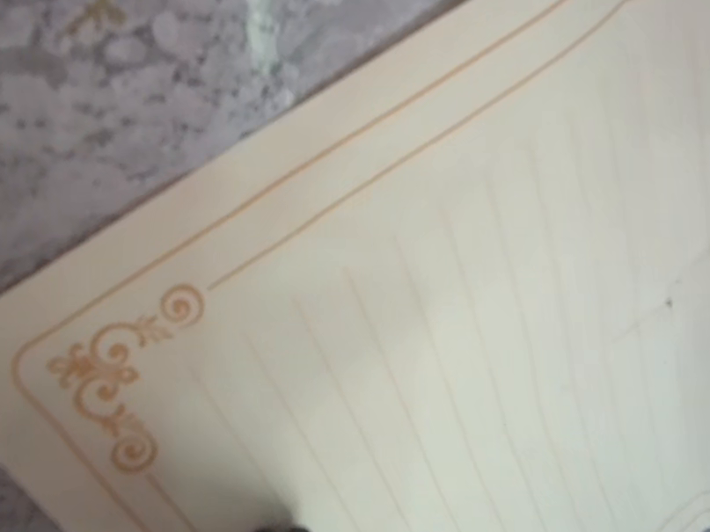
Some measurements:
Pixel (247, 278) is how far from the camera (centimeters)? No need to be exact. Digits only.
8

Find the depth of pixel (7, 152). (Unit: centimeters) No need to be exact. Digits only.
6

depth check: pixel (450, 272) vs pixel (564, 431), which is farther
pixel (564, 431)

Find the distance between pixel (169, 516) and the camera. (Unit: centimeters) No need to be exact. Digits only.
9

What's the z-distance of pixel (230, 528) from the camera (centimeters)? No need to be exact. Digits only.
9

How far is pixel (564, 431) located from pixel (7, 152) (centimeters)? No need to be exact. Digits only.
11

how far away is pixel (678, 443) from the camera in this shot
(Unit: centimeters) No need to be exact. Digits only.
14

